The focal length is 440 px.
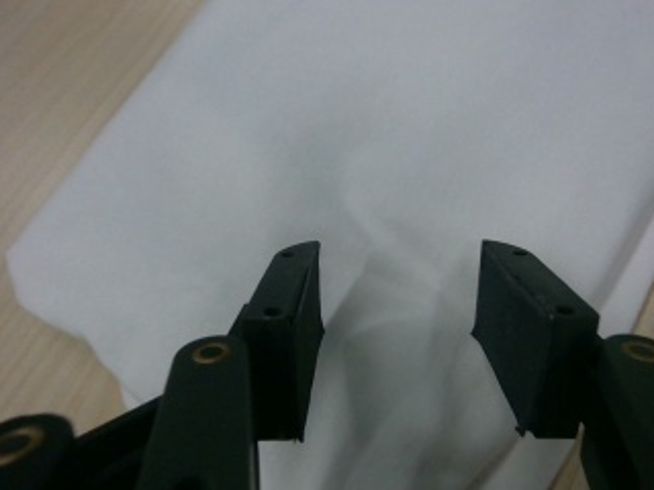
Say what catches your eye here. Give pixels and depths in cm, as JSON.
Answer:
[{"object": "cloth", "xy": [424, 131], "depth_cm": 13.7}]

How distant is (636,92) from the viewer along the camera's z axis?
118 mm

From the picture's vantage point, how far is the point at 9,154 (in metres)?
0.222

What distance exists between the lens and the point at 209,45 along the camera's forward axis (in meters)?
0.193

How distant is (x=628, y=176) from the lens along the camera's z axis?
0.110m

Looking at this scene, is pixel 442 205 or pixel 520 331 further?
pixel 442 205

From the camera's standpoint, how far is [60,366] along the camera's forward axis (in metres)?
0.155

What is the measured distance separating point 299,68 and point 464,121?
0.070 metres

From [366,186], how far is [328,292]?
41 millimetres

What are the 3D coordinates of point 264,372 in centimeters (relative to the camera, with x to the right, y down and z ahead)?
(-1.0, 2.1, 7.4)

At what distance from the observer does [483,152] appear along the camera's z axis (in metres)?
0.128

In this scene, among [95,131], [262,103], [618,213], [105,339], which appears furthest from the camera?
[95,131]

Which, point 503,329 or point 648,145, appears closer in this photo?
point 503,329

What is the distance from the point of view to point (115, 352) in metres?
0.142

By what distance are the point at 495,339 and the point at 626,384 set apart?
0.029 m

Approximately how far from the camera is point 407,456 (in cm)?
10.4

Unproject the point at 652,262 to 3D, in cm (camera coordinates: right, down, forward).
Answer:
(8.0, 0.4, 10.1)

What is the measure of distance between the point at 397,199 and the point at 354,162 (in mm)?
21
